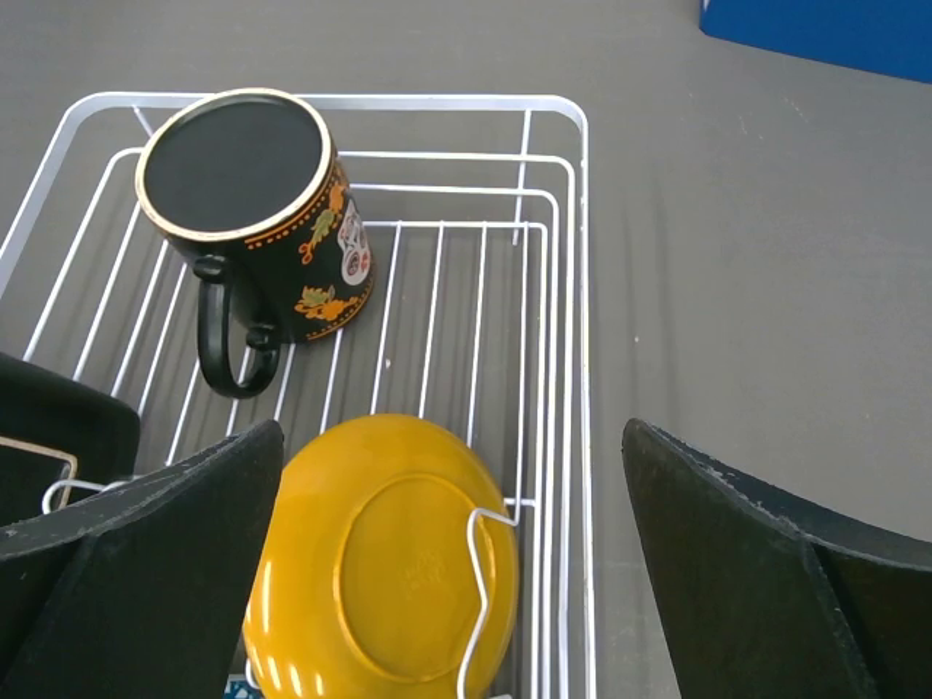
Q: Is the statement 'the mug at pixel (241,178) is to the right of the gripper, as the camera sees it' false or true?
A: False.
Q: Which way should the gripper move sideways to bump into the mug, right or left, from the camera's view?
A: Left.
